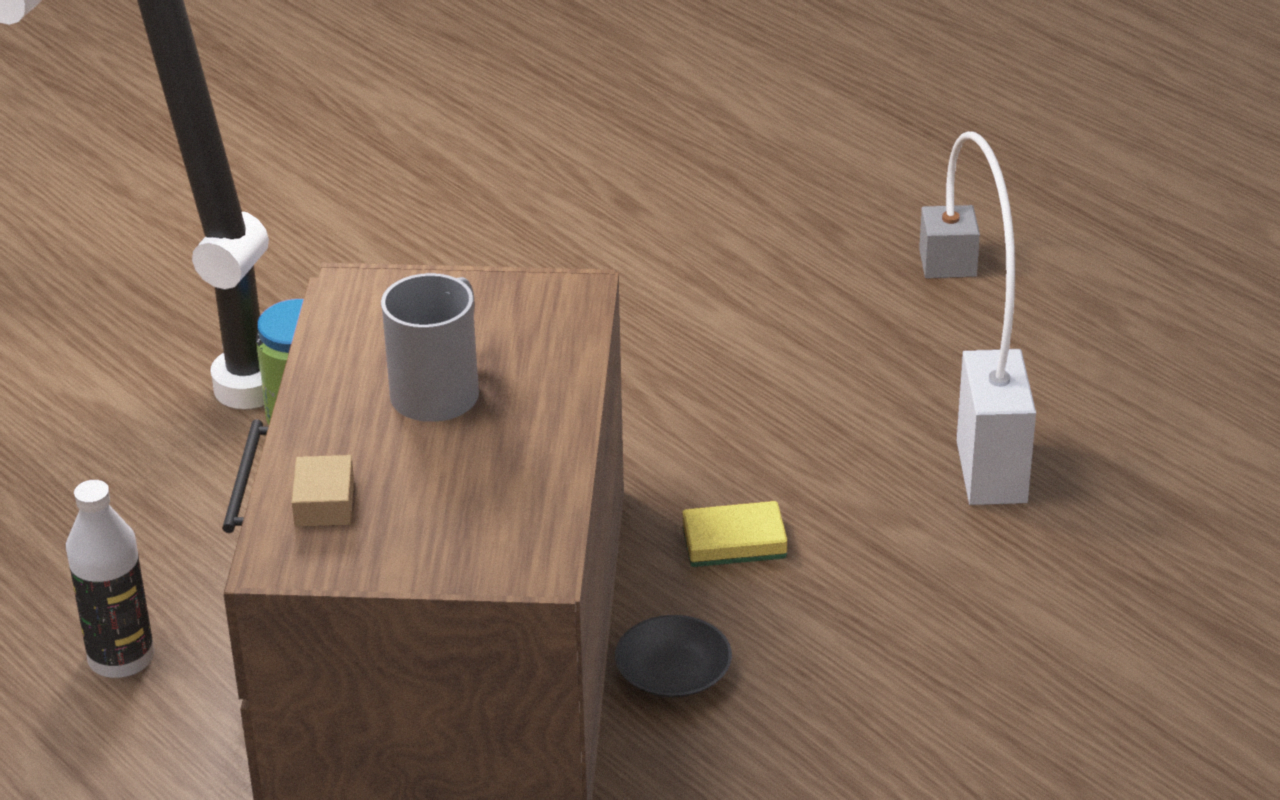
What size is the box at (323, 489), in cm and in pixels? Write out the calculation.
True size ≈ 5.0 cm
Edge pixels: (293, 491), (352, 489)
Size in pixels = sqrt((352 - 293)^2 + (491 - 489)^2) = 59 px
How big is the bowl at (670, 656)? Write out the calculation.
True size ≈ 10.8 cm
Edge pixels: (615, 656), (731, 656)
Size in pixels = 731 - 615 = 116 px
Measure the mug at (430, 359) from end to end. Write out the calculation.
True size ≈ 13.0 cm
Edge pixels: (426, 274), (433, 421)
Size in pixels = sqrt((433 - 426)^2 + (421 - 274)^2) = 147 px
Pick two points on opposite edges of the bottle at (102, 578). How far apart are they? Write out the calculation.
True size ≈ 6.1 cm
Edge pixels: (73, 584), (140, 572)
Size in pixels = sqrt((140 - 73)^2 + (584 - 572)^2) = 68 px
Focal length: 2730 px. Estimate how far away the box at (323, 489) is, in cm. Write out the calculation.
Depth = focal length * true size / size in pixels = 2730 * 5.0 / 59 = 231.4 cm
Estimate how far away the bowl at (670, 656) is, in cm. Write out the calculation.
Depth = focal length * true size / size in pixels = 2730 * 10.8 / 116 = 254.2 cm
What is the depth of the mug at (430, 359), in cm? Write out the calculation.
Depth = focal length * true size / size in pixels = 2730 * 13.0 / 147 = 241.4 cm
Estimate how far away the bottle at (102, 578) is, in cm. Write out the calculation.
Depth = focal length * true size / size in pixels = 2730 * 6.1 / 68 = 244.9 cm
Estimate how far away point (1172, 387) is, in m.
2.88
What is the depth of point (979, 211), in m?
3.14
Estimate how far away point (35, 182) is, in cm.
322.2
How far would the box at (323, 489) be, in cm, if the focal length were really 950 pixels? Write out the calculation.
Depth = focal length * true size / size in pixels = 950 * 5.0 / 59 = 80.5 cm
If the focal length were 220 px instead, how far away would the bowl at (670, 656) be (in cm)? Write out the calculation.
Depth = focal length * true size / size in pixels = 220 * 10.8 / 116 = 20.5 cm
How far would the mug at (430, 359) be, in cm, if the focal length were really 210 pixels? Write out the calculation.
Depth = focal length * true size / size in pixels = 210 * 13.0 / 147 = 18.6 cm
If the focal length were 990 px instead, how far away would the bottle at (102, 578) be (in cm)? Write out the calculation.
Depth = focal length * true size / size in pixels = 990 * 6.1 / 68 = 88.8 cm
